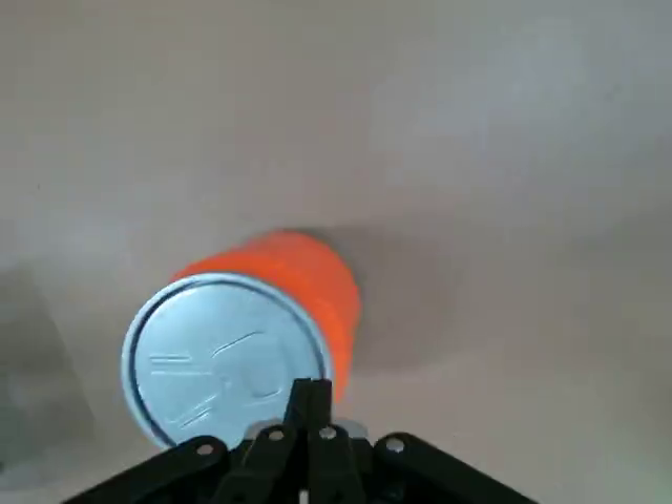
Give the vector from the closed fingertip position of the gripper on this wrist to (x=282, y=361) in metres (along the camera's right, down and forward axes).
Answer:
(-0.030, 0.021, 0.130)

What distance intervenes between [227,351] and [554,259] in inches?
14.68

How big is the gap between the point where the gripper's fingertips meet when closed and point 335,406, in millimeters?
386

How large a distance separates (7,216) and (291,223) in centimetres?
37.7

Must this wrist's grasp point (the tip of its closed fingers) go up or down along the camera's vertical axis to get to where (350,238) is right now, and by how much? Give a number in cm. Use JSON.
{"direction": "up", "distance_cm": 7.2}

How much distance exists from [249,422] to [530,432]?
37.4 cm

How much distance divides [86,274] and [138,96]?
0.24 metres

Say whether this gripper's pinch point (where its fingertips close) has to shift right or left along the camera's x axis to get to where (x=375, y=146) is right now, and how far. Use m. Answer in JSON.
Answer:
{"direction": "right", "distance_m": 0.052}

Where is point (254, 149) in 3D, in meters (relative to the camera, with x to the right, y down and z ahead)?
(-0.097, -0.122, 0.476)

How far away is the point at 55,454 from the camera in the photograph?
1.878ft

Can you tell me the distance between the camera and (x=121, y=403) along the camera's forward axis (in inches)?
21.55

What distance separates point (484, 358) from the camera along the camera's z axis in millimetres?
486

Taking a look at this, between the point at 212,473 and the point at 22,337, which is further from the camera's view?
the point at 22,337

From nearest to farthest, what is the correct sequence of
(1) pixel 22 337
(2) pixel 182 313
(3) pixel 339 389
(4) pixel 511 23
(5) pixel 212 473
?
(5) pixel 212 473 < (2) pixel 182 313 < (3) pixel 339 389 < (4) pixel 511 23 < (1) pixel 22 337

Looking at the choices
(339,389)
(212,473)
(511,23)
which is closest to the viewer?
(212,473)

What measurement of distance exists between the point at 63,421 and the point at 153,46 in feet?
1.68

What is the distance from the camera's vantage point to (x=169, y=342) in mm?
294

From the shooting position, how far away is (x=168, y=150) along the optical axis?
0.49 m

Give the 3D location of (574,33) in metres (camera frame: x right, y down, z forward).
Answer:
(0.249, -0.232, 0.423)

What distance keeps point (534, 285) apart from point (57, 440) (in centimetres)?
67.0

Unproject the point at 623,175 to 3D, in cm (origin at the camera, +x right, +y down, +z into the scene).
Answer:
(31.1, -8.5, 43.9)

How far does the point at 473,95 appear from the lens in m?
0.44

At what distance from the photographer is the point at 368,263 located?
0.48 meters

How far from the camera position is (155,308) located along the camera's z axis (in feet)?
0.96

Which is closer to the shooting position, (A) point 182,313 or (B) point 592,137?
(A) point 182,313

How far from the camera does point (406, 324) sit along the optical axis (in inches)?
19.25

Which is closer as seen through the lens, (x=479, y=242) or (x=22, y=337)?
(x=479, y=242)
